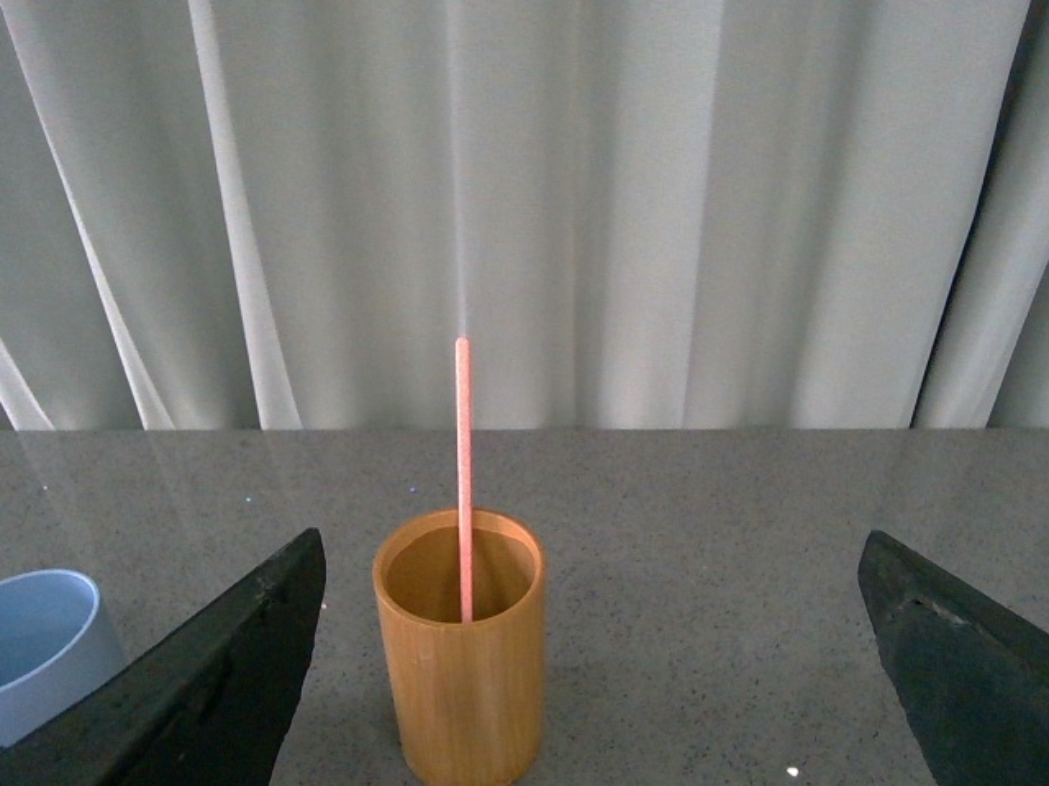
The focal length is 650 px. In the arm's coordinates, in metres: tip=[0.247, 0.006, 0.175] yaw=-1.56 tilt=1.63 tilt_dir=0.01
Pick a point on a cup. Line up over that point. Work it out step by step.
Cup: pixel (464, 678)
Spot straight below the gripper: below the image
Offset right in the image ~ -0.040 m
Offset up in the image ~ 0.126 m
Image right, in the arm's axes = (cos(yaw), sin(yaw)) = (cos(-1.56), sin(-1.56)) = (0.011, -1.000)
Image up, in the arm's axes = (-sin(yaw), cos(yaw)) = (1.000, 0.011)
Move = offset right * image right + offset up * image up = -0.040 * (0.011, -1.000) + 0.126 * (1.000, 0.011) = (0.126, 0.041) m
Target = tip + move = (0.247, 0.006) + (0.126, 0.041) = (0.373, 0.047) m
Length of the move = sqrt(0.126**2 + 0.041**2) = 0.133 m
Already lined up (within 0.02 m)? 0.133 >= 0.02, so no
